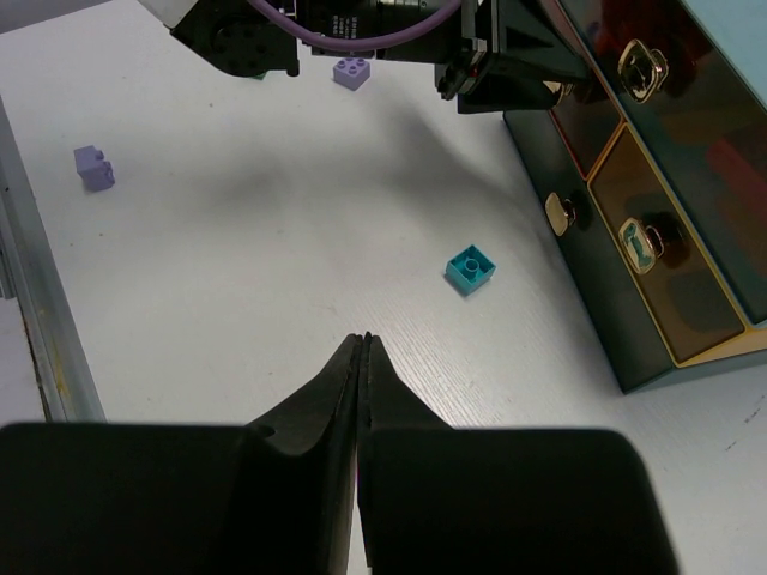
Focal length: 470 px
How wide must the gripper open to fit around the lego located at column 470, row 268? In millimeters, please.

Maybe 38 mm.

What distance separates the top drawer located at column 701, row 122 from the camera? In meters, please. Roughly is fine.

The camera is 0.27 m from the top drawer located at column 701, row 122.

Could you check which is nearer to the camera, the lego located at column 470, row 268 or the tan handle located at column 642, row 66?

The tan handle is closer to the camera.

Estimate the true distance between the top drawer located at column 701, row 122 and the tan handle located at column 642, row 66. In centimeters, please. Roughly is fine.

6 cm

